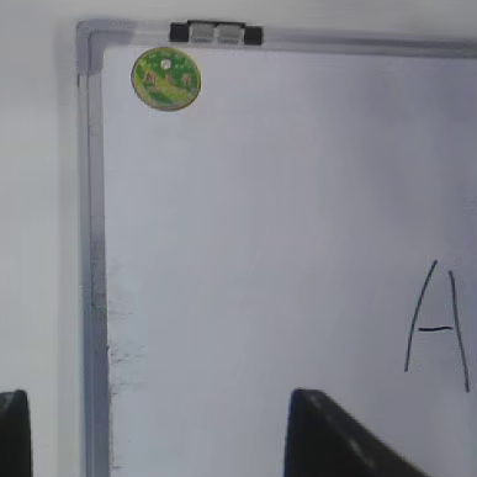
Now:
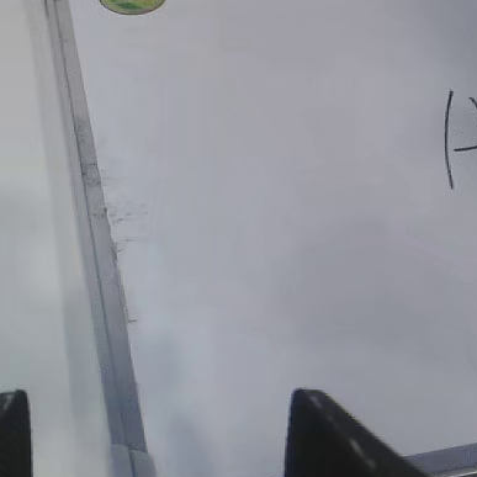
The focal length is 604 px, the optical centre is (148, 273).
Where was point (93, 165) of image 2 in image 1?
[102, 296]
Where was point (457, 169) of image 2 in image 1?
[416, 351]
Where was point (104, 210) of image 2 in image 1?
[106, 348]
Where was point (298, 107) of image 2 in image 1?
[297, 258]
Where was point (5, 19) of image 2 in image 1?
[34, 92]
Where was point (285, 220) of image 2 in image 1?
[260, 382]
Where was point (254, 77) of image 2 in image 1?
[264, 214]
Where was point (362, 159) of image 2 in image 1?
[339, 327]
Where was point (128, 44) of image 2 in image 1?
[153, 151]
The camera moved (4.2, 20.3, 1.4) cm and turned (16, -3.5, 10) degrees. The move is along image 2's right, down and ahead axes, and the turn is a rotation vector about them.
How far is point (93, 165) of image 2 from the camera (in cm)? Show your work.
Same point in image 1: (102, 296)
Lens distortion: small
Corrected for the turn = (102, 296) rotated by (-16, 3.5, -10) degrees = (158, 475)
Disparity in y = 475 − 165 = 310 px
Pixels from centre = 475 − 273 = 202 px
Depth = (focal length × move down − pixels from centre × move ahead) / disparity = (604 × 20.3 − 202 × 1.4) / 310 = (12261.2 − 282.8) / 310 = 11978.4 / 310 = 38.6 cm
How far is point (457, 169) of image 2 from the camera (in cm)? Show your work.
Same point in image 1: (416, 351)
Lens distortion: small
Corrected for the turn = (416, 351) rotated by (-16, 3.5, -10) degrees = (508, 480)
Disparity in y = 480 − 169 = 311 px
Pixels from centre = 480 − 273 = 207 px
Depth = (focal length × move down − pixels from centre × move ahead) / disparity = (604 × 20.3 − 207 × 1.4) / 311 = (12261.2 − 289.8) / 311 = 11971.4 / 311 = 38.5 cm
